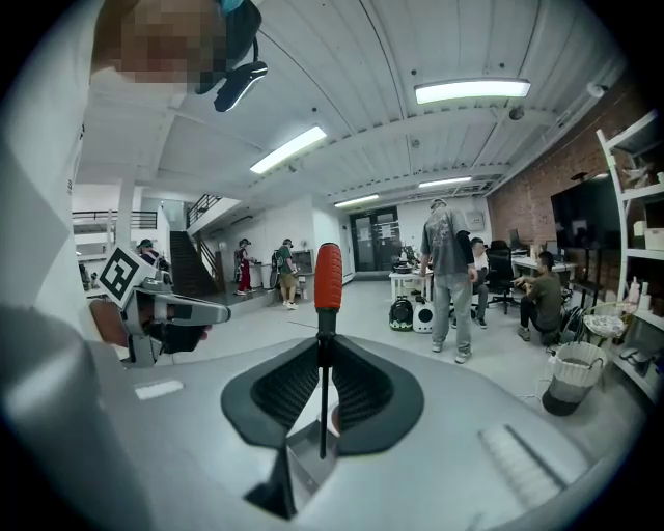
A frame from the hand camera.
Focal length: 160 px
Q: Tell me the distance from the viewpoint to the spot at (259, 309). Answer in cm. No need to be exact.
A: 329 cm
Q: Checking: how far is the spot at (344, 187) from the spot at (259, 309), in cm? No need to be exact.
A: 359 cm
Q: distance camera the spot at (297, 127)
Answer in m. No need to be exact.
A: 1.64 m
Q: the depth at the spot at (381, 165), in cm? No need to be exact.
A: 280 cm
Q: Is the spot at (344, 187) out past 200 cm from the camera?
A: yep
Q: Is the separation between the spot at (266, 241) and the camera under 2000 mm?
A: nope
